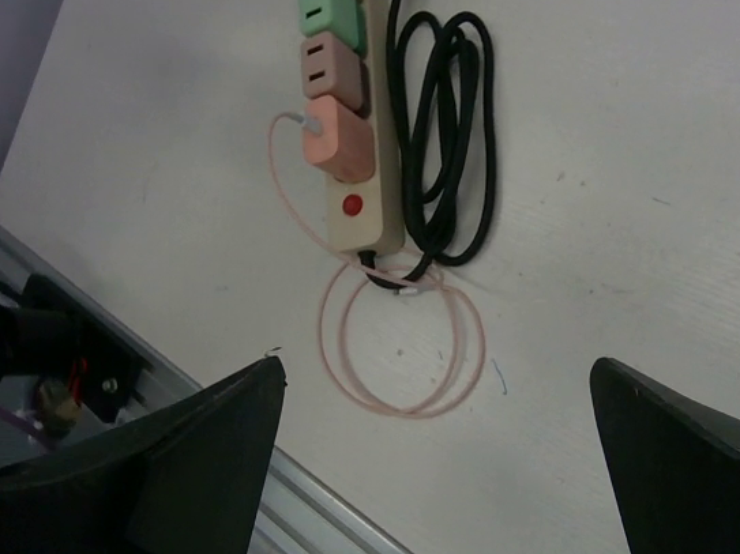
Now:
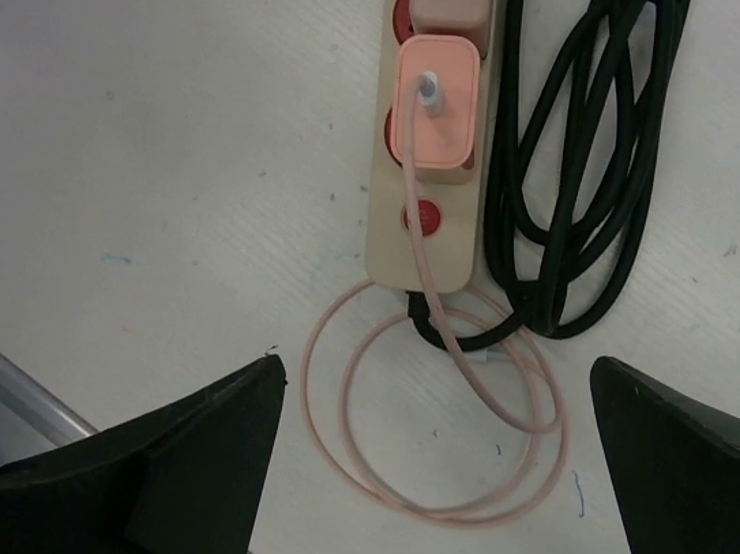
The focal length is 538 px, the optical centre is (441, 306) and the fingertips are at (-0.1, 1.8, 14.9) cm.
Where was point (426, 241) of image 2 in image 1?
[356, 218]
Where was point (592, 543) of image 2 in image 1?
[517, 414]
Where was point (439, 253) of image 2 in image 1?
[363, 224]
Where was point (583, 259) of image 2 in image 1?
[459, 210]
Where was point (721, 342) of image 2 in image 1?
[572, 238]
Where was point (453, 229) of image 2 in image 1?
[370, 207]
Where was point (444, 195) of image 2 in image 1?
[361, 188]
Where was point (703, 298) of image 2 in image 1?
[551, 212]
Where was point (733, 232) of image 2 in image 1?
[559, 163]
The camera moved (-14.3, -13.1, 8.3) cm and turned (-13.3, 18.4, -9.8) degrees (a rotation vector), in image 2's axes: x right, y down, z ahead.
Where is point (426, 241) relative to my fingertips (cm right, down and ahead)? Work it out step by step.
In image 1: (356, 218)
Lens distortion: small
Corrected for the turn = (356, 218) rotated by (13.3, -18.4, 9.8) degrees = (180, 30)
Shift in x = 180 − 426 = -246 px
Pixels from centre = 180 − 441 = -261 px
Depth = (focal length × move right − pixels from centre × move ahead) / shift = (538 × (-14.3) − (-261) × 8.3) / (-246) = (-7693.4 − (-2166.3)) / (-246) = -5527.1 / (-246) = 22.5 cm
Right of the camera = (x − centre x) × depth / focal length = (426 − 441) × 22.5 / 538 = -0.6 cm
Down from the camera = (y − centre y) × depth / focal length = (241 − 306) × 22.5 / 538 = -2.7 cm
From the fingertips = (right, down, depth) − fingertips = (-0.6, -2.7, 22.5) − (-0.1, 1.8, 14.9) = (-0.5, -4.5, 7.6) cm
If I closed now, would that point be between the fingertips? no
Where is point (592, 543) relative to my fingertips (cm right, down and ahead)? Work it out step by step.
In image 1: (517, 414)
Lens distortion: small
Corrected for the turn = (517, 414) rotated by (13.3, -18.4, 9.8) degrees = (334, 284)
Shift in y = 284 − 543 = -259 px
Pixels from centre = 284 − 306 = -22 px
Depth = (focal length × move down − pixels from centre × move ahead) / shift = (538 × (-13.1) − (-22) × 8.3) / (-259) = (-7047.8 − (-182.6)) / (-259) = -6865.2 / (-259) = 26.5 cm
Right of the camera = (x − centre x) × depth / focal length = (592 − 441) × 26.5 / 538 = 7.4 cm
Down from the camera = (y − centre y) × depth / focal length = (543 − 306) × 26.5 / 538 = 11.7 cm
From the fingertips = (right, down, depth) − fingertips = (7.4, 11.7, 26.5) − (-0.1, 1.8, 14.9) = (7.5, 9.9, 11.6) cm
If I closed now, would that point be between the fingertips? no
